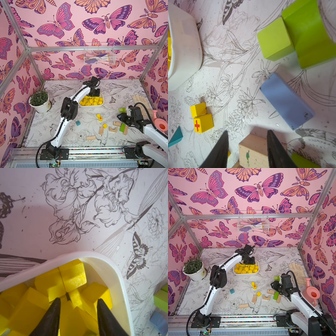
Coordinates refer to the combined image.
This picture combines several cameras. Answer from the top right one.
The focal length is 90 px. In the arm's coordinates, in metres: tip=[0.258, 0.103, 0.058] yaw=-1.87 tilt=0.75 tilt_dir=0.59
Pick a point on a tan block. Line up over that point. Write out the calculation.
Tan block: pixel (253, 151)
Spot straight below the gripper: (269, 119)
Error right in the image ≈ -0.009 m
Error up in the image ≈ -0.032 m
Image right, in the arm's axes = (cos(yaw), sin(yaw)) = (cos(-1.87), sin(-1.87)) = (-0.295, -0.956)
Image up, in the arm's axes = (-sin(yaw), cos(yaw)) = (0.956, -0.295)
Move = error right × image right + error up × image up = -0.009 × (-0.295, -0.956) + (-0.032) × (0.956, -0.295) = (-0.028, 0.018) m
Goal = tip + move = (0.258, 0.103) + (-0.028, 0.018) = (0.230, 0.121) m
Distance to move = √((-0.028)² + 0.018²) = 0.033 m
Lined up already (within 0.02 m)? 0.033 ≥ 0.02, so no
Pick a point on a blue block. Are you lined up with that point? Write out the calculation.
Blue block: pixel (286, 100)
Spot straight below the gripper: (269, 119)
Error right in the image ≈ 0.028 m
Error up in the image ≈ 0.032 m
Image right, in the arm's axes = (cos(yaw), sin(yaw)) = (cos(-1.87), sin(-1.87)) = (-0.295, -0.956)
Image up, in the arm's axes = (-sin(yaw), cos(yaw)) = (0.956, -0.295)
Move = error right × image right + error up × image up = 0.028 × (-0.295, -0.956) + 0.032 × (0.956, -0.295) = (0.022, -0.036) m
Goal = tip + move = (0.258, 0.103) + (0.022, -0.036) = (0.280, 0.067) m
Distance to move = √(0.022² + (-0.036)²) = 0.042 m
Lined up (within 0.02 m)? 0.042 ≥ 0.02, so no
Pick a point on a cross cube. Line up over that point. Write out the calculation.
Cross cube: pixel (203, 122)
Spot straight below the gripper: (269, 119)
Error right in the image ≈ -0.136 m
Error up in the image ≈ -0.031 m
Image right, in the arm's axes = (cos(yaw), sin(yaw)) = (cos(-1.87), sin(-1.87)) = (-0.295, -0.956)
Image up, in the arm's axes = (-sin(yaw), cos(yaw)) = (0.956, -0.295)
Move = error right × image right + error up × image up = -0.136 × (-0.295, -0.956) + (-0.031) × (0.956, -0.295) = (0.010, 0.139) m
Goal = tip + move = (0.258, 0.103) + (0.010, 0.139) = (0.268, 0.242) m
Distance to move = √(0.010² + 0.139²) = 0.139 m
Lined up already (within 0.02 m)? 0.139 ≥ 0.02, so no
